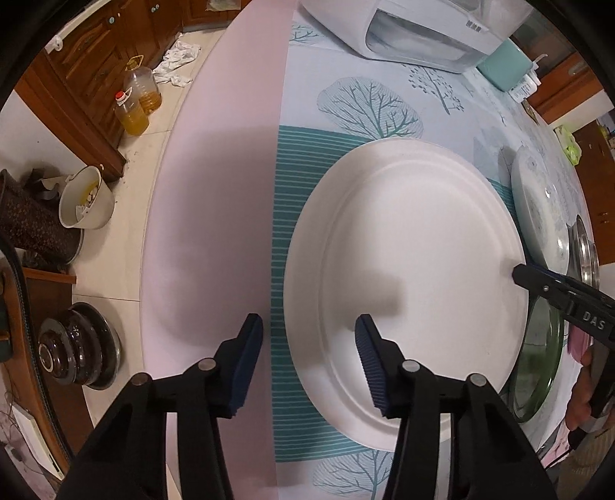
depth at the spot at pixel 344,417	105 mm.
which farther the spot at pixel 208,288 vs the spot at pixel 134,187	The spot at pixel 134,187.
d(the teal striped mat at pixel 296,185, the spot at pixel 269,193)	16 mm.
range to the spot at pixel 255,414	102 mm.
the large white plate at pixel 414,277 z distance from camera	130 mm.
